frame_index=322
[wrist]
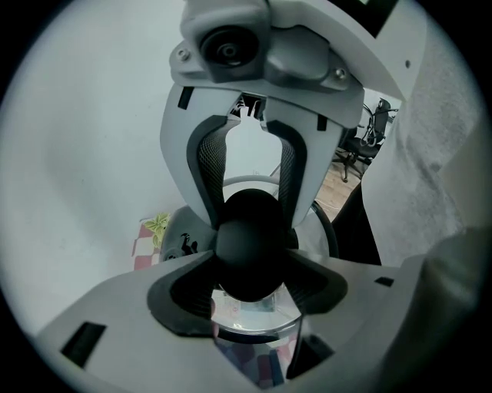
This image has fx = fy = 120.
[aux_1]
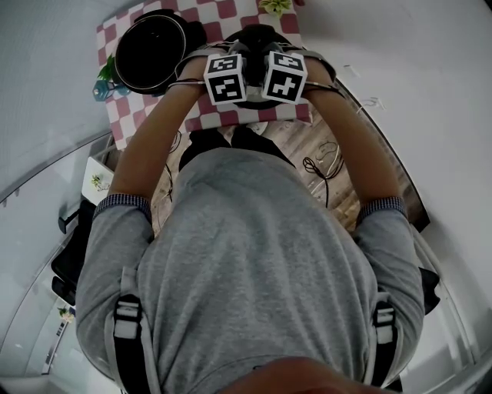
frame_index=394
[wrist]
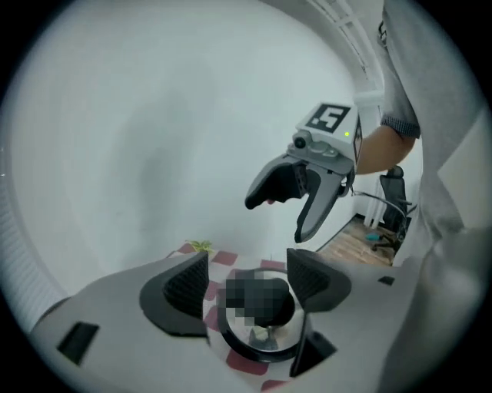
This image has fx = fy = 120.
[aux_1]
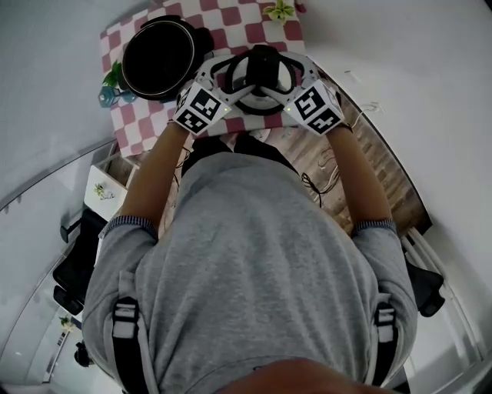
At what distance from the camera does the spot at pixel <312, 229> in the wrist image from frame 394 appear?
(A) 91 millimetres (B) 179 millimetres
(A) 91 millimetres

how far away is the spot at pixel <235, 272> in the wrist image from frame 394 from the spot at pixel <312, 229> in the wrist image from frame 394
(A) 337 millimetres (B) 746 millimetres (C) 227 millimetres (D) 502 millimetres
(A) 337 millimetres

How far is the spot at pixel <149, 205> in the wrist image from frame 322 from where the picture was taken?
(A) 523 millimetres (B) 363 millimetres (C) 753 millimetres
(B) 363 millimetres

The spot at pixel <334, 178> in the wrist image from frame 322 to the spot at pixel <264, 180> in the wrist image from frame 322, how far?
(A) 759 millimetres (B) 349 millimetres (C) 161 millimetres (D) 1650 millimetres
(D) 1650 millimetres

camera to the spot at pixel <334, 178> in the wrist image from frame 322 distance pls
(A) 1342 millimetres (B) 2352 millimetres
(A) 1342 millimetres

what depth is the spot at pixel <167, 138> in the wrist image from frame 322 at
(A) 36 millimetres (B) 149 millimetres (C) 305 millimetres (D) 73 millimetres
(D) 73 millimetres

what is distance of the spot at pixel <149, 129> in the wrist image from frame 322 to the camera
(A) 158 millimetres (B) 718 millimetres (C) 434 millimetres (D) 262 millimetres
(D) 262 millimetres

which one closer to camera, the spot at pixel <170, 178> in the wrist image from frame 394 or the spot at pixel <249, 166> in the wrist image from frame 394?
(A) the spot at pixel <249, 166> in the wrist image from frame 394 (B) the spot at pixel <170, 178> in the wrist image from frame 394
(B) the spot at pixel <170, 178> in the wrist image from frame 394

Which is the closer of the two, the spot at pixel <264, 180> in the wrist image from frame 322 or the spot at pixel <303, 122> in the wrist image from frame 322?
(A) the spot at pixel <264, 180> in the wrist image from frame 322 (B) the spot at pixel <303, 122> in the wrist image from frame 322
(B) the spot at pixel <303, 122> in the wrist image from frame 322

